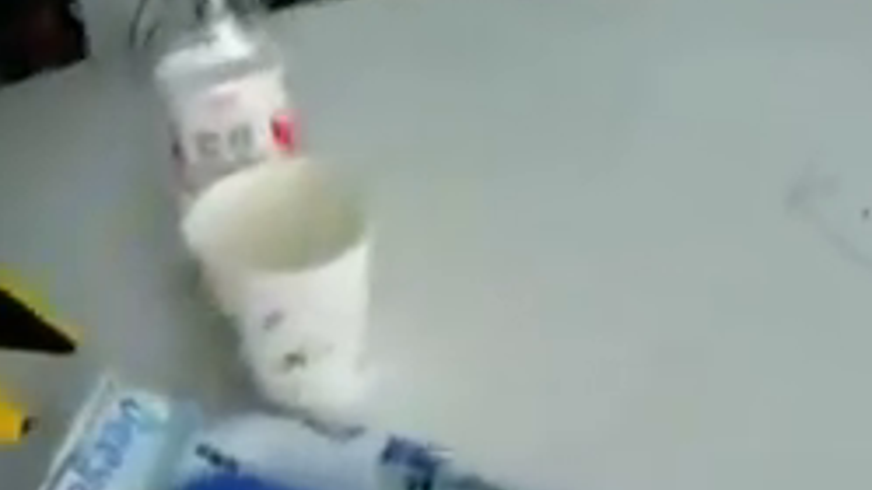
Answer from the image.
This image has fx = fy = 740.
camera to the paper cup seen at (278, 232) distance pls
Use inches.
11.3in.
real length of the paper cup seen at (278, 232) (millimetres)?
100mm.
